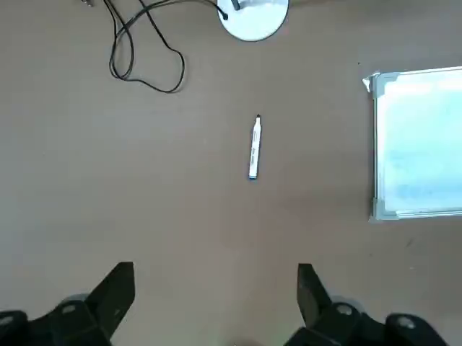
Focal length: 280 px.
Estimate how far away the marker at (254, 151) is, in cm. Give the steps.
Actual span ≈ 13.5 cm
Endpoints: (252, 179), (258, 115)
Span in pixels = √((258 − 252)² + (179 − 115)²) = 64 px
Depth = focal length × actual span ÷ span in pixels = 280 × 13.5 ÷ 64 = 59.1 cm
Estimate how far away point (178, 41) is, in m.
0.58
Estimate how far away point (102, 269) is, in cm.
67.6
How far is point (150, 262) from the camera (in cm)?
66.1
